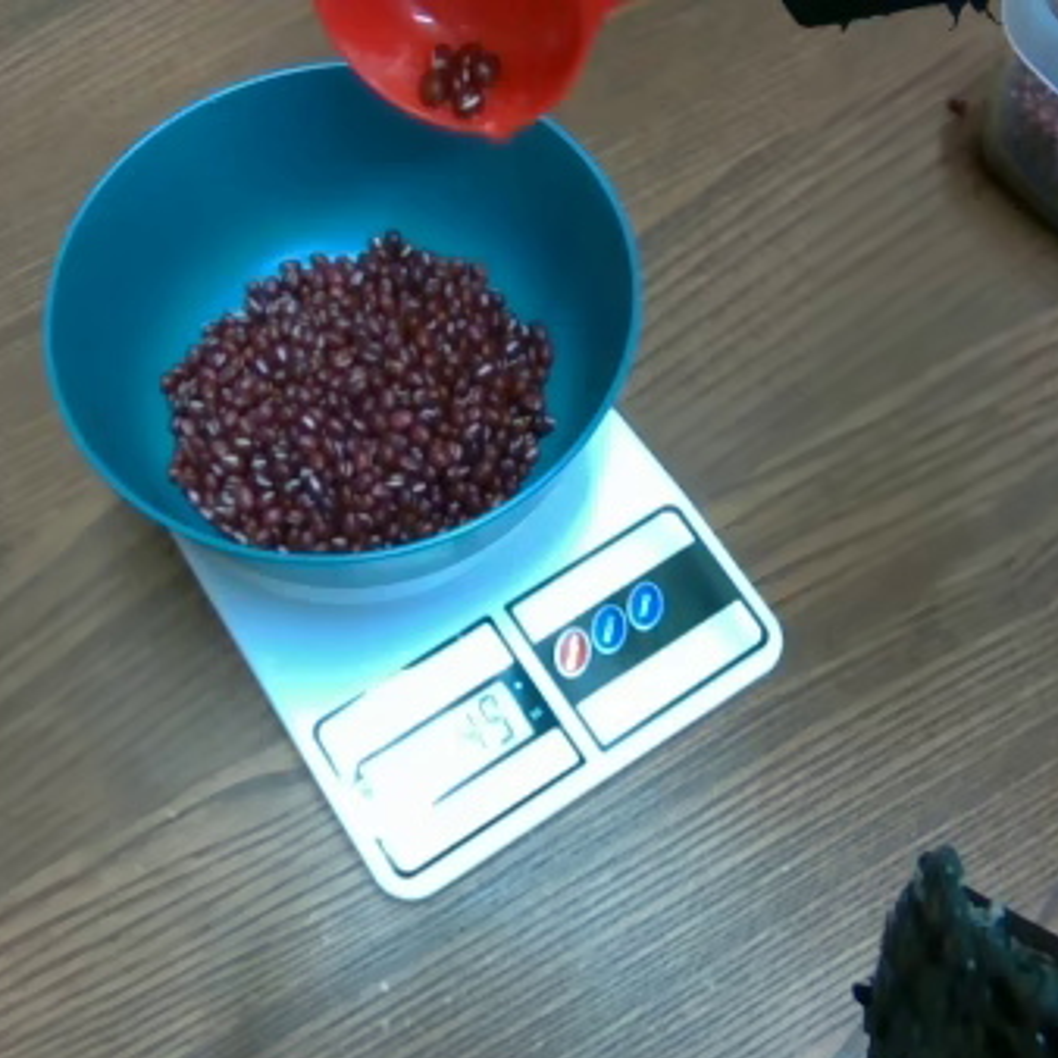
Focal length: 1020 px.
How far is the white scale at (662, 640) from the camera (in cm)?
33.7
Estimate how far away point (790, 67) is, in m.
0.44
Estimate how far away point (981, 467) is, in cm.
36.2
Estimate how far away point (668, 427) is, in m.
0.38
